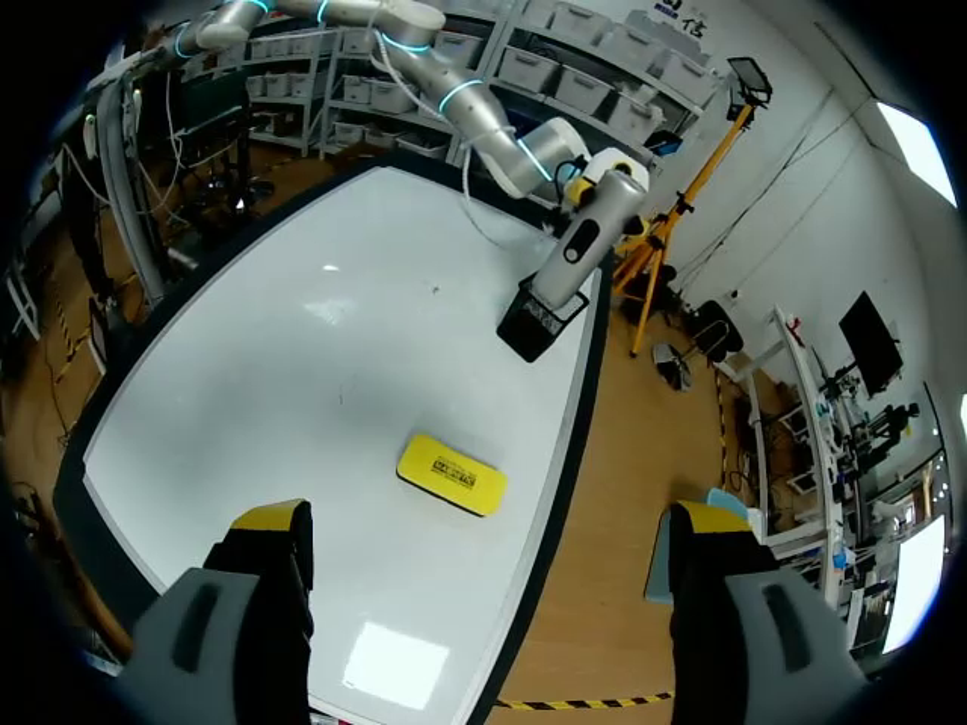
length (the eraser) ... 112 millimetres.
